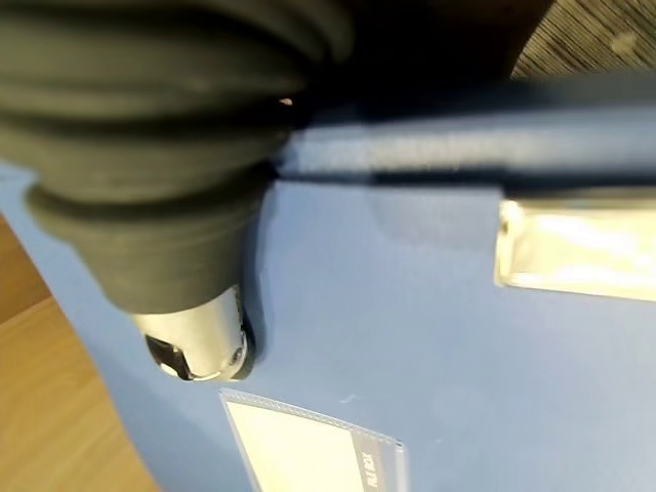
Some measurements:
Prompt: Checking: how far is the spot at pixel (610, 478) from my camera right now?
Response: about 9.3 cm

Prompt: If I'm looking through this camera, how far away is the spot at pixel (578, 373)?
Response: about 8.1 cm

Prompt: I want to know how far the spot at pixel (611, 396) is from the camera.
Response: about 8.0 cm

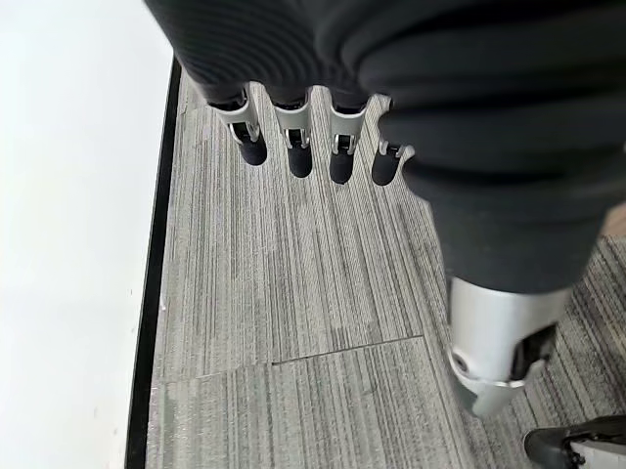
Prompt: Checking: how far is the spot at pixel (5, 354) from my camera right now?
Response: about 49.8 cm

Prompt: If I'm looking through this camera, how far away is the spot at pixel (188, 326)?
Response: about 70.0 cm

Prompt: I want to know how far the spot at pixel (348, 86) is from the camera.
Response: about 7.8 cm

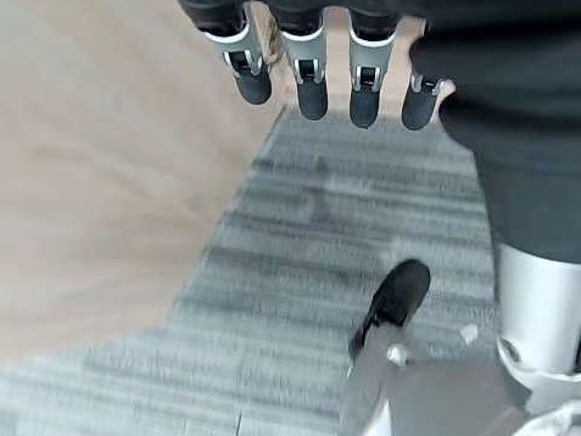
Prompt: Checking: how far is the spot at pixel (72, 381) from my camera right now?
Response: about 63.9 cm

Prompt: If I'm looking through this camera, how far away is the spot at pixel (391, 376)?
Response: about 28.1 cm

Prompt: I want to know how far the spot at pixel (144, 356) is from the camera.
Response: about 62.3 cm

